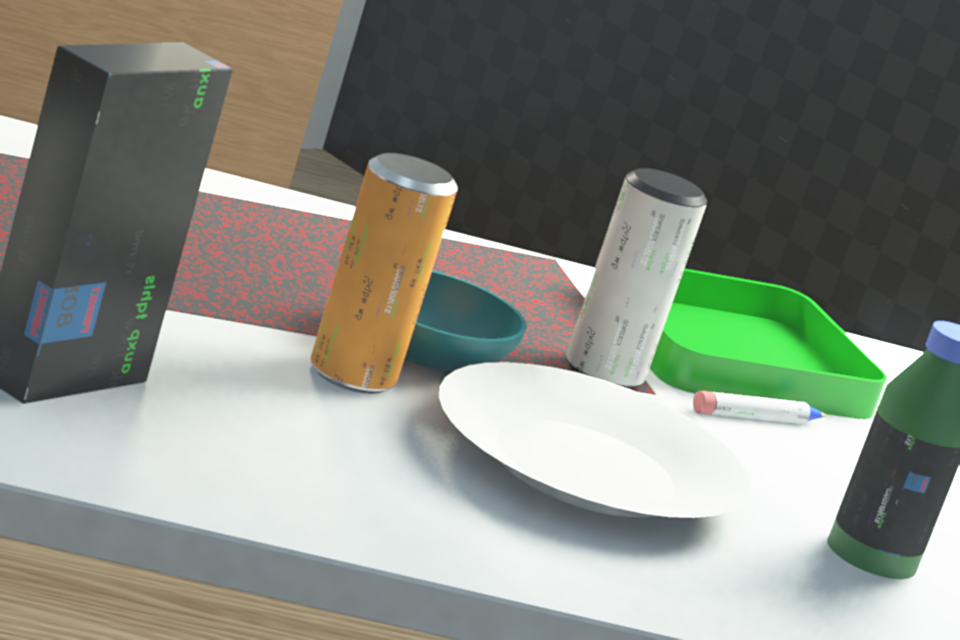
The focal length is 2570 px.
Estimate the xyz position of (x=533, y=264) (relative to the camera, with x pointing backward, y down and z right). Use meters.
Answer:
(-1.815, -0.039, 0.038)

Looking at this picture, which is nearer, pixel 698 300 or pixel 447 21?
pixel 698 300

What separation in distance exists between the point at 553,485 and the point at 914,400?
215mm

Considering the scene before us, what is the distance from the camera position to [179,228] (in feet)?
4.544

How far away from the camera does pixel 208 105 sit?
4.455 feet

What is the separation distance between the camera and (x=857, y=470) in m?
1.482

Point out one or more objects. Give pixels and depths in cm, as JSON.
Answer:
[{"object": "tray", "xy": [763, 338], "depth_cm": 180.8}, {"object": "plate", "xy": [594, 442], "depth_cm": 152.8}]

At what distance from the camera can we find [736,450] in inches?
62.91

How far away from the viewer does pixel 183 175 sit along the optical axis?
136.8cm

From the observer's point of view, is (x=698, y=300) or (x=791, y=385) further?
(x=698, y=300)

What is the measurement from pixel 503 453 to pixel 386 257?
0.131 m

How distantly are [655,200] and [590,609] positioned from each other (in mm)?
347

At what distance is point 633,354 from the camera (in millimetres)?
1621

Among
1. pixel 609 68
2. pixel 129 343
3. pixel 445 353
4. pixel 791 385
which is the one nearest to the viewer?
pixel 129 343

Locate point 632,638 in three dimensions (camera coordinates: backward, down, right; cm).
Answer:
(-131.9, 16.4, 7.8)

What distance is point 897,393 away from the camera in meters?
1.458

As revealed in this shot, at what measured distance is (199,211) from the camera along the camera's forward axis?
1.709 metres

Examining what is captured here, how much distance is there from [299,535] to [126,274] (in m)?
0.177
